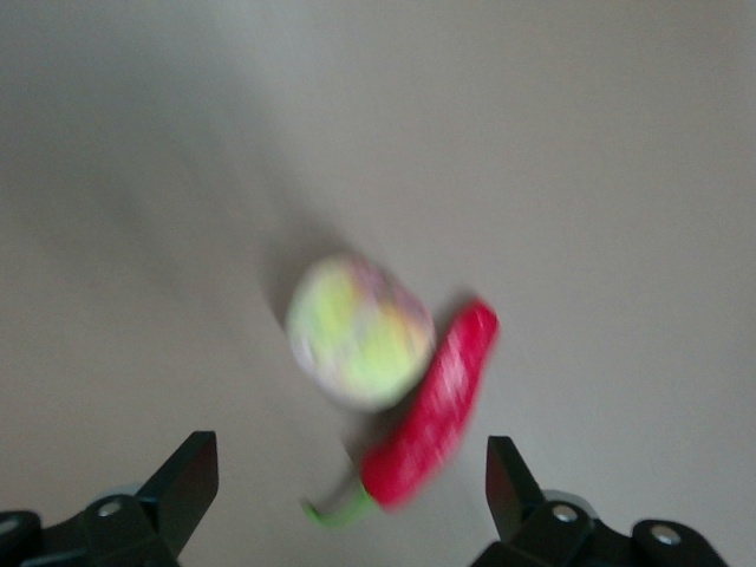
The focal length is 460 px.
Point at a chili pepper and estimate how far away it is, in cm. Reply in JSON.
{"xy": [408, 460], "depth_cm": 26.0}
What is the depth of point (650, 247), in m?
0.294
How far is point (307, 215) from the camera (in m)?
0.267
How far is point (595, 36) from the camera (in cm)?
27.5
